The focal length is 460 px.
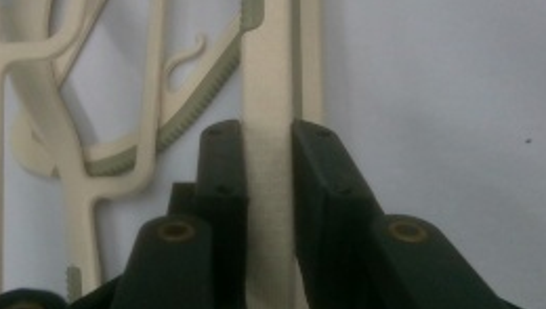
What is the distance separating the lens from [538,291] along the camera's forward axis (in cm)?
13.7

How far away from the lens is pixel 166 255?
0.063 m

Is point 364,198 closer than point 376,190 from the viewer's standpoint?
Yes

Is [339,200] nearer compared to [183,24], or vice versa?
[339,200]

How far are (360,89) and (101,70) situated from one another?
0.099 m

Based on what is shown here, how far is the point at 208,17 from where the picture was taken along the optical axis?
172 mm

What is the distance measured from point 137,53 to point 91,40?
22 millimetres

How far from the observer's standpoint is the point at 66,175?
16.3 cm

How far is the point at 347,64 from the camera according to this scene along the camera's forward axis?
159 mm

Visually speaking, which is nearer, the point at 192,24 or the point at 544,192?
the point at 544,192

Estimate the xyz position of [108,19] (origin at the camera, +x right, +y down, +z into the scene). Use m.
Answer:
(-0.068, -0.055, 0.178)

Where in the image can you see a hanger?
[267,32]

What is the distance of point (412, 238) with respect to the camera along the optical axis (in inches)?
2.78

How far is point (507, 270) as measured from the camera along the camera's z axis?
5.50 inches

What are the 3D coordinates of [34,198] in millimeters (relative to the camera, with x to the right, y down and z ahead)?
(-91, 17, 166)

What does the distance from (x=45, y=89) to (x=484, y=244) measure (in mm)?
161

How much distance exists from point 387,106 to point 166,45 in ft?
0.277

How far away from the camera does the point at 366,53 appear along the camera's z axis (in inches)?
6.27
